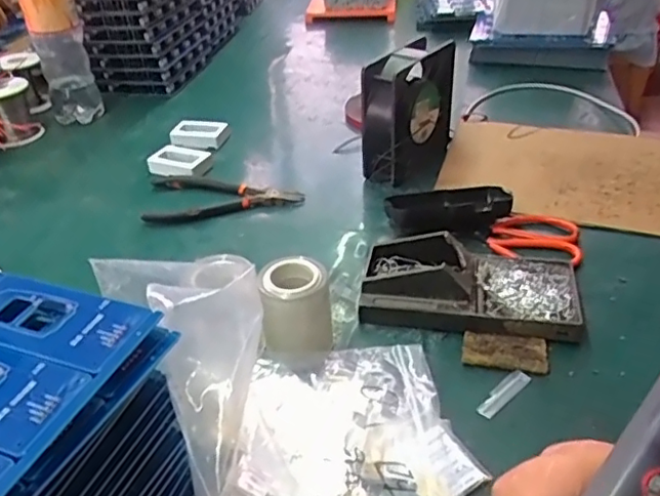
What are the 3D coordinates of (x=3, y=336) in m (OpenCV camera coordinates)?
(-0.144, 0.039, 0.268)

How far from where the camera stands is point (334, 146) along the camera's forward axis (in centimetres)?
70.8

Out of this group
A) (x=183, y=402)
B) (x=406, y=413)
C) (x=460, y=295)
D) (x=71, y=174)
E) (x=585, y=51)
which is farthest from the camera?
(x=585, y=51)

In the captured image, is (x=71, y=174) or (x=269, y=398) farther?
(x=71, y=174)

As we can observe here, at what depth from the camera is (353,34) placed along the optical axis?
111.8 centimetres

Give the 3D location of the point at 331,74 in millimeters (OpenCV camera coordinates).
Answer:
(2, -256, 898)

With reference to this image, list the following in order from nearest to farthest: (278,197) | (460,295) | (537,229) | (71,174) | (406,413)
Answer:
(406,413) → (460,295) → (537,229) → (278,197) → (71,174)

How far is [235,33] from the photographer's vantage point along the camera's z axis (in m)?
1.11

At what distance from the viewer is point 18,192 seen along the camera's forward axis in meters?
0.65

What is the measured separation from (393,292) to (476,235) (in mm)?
119

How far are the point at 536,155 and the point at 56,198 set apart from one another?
502 mm

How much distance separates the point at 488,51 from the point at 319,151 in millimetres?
349

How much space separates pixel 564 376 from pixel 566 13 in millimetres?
645

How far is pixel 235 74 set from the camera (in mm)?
954

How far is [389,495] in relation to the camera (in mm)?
325

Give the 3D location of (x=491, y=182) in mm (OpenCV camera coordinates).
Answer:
(153, -62, 579)

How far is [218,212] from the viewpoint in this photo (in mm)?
590

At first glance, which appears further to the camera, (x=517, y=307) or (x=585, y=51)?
(x=585, y=51)

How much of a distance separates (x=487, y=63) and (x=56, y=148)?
60.5cm

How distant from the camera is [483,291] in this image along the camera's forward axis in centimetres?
46.5

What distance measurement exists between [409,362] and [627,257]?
227 mm

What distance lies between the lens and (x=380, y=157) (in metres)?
0.62
